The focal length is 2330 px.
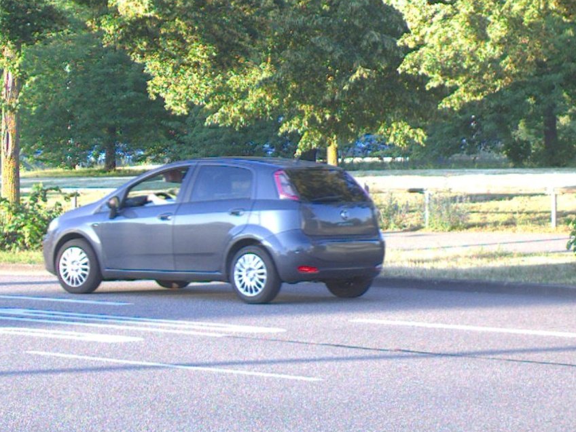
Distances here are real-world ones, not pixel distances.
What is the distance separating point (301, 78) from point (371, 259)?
1589 centimetres

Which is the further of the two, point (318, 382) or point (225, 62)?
point (225, 62)

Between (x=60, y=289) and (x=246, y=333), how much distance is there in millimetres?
6024

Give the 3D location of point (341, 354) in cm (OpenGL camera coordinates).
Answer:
(40, -104, -1757)

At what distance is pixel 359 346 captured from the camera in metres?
18.4

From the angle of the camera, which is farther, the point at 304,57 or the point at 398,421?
the point at 304,57

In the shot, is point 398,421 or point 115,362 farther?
point 115,362

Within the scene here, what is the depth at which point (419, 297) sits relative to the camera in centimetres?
2428

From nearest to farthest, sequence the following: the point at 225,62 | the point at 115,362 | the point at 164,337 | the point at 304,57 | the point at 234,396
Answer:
the point at 234,396, the point at 115,362, the point at 164,337, the point at 225,62, the point at 304,57

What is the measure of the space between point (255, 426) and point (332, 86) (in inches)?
1027

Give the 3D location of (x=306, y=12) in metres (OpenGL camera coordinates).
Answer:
(0.27, 2.89, -33.29)

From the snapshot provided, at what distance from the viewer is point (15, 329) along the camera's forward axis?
19946 millimetres

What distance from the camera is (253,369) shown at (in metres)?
16.3

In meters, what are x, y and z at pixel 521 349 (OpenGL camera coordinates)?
(1.82, -1.04, -18.30)

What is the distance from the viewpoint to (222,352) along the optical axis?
17786mm

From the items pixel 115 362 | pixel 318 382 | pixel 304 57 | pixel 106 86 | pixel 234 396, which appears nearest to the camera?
pixel 234 396

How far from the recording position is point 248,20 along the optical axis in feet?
110

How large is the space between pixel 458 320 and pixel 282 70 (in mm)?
13388

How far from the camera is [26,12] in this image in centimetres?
3315

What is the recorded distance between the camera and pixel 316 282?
23.0 m

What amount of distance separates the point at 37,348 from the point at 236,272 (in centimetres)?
607

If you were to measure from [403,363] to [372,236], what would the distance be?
20.6ft

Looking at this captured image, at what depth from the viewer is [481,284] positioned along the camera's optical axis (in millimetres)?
25967
